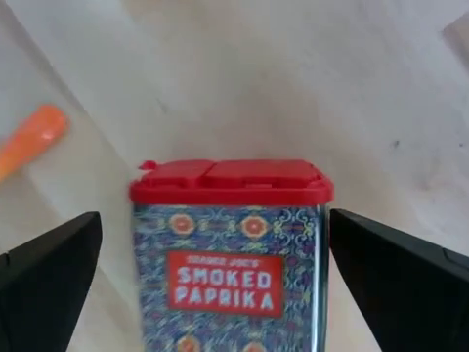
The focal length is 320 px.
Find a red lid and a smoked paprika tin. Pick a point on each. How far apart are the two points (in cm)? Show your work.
Red lid: at (237, 182), depth ≈ 9.4 cm
Smoked paprika tin: at (231, 215), depth ≈ 9.3 cm
Gap in the image plane ≈ 1.0 cm
Depth gap = 9.4 - 9.3 = 0.1 cm
Total distance = sqrt(gap in the image plane^2 + depth gap^2) = sqrt(1.0^2 + 0.1^2) = 1.0 cm
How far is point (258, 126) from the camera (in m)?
0.132
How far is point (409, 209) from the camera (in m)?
0.126
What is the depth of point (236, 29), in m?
0.127
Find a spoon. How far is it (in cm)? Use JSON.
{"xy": [42, 128], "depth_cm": 15.0}
